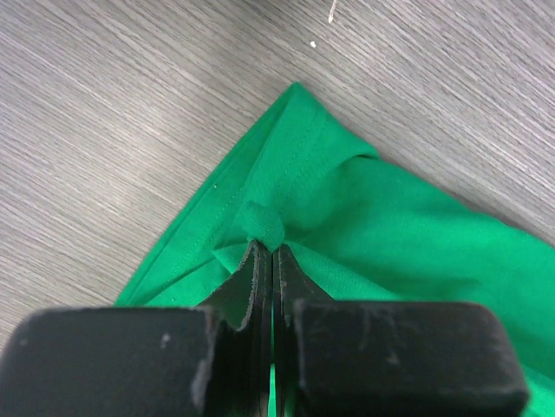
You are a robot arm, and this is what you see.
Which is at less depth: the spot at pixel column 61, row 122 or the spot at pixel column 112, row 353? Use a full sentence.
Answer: Between the spot at pixel column 61, row 122 and the spot at pixel column 112, row 353, the lens is nearest to the spot at pixel column 112, row 353.
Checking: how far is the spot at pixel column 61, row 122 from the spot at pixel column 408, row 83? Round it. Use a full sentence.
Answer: From the spot at pixel column 61, row 122 to the spot at pixel column 408, row 83 it is 7 inches.
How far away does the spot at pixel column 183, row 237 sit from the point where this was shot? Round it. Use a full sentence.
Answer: The range from the camera to the spot at pixel column 183, row 237 is 8 inches.
